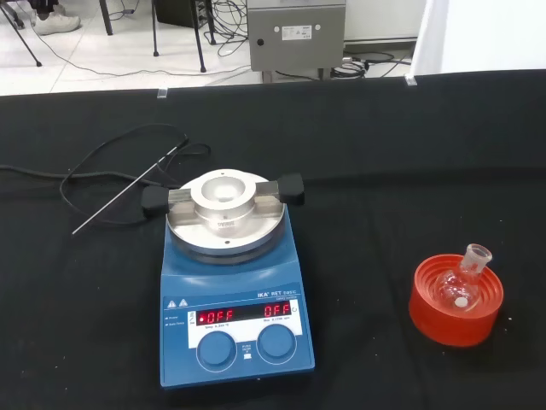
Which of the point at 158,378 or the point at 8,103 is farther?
the point at 8,103

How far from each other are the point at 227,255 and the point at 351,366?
18.1 centimetres

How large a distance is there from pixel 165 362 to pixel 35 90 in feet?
7.972

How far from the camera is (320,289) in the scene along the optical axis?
2.108 feet

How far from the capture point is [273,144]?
88.9 cm

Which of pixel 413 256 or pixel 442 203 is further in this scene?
pixel 442 203

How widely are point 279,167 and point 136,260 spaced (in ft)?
0.906

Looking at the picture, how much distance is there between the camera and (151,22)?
127.00 inches

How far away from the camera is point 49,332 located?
0.602 metres

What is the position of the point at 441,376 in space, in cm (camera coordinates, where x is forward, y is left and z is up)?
(55.0, -17.4, -17.8)

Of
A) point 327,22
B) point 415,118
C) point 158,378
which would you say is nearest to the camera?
point 158,378

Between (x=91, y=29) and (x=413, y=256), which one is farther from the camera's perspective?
(x=91, y=29)

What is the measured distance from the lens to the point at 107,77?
2.681 m

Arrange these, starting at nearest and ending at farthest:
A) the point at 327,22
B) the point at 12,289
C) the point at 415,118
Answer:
the point at 12,289 < the point at 415,118 < the point at 327,22

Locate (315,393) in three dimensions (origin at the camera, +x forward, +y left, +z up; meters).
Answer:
(0.538, -0.041, -0.192)

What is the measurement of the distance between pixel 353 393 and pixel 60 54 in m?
2.870

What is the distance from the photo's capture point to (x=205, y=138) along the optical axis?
90.8cm

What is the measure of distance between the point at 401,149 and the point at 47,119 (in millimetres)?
639

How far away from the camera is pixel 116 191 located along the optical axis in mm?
799

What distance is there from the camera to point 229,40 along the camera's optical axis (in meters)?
2.983

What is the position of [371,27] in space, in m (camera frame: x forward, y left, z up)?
(2.687, -0.492, 0.913)

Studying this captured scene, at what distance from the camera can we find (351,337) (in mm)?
587

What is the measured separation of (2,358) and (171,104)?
0.567 meters
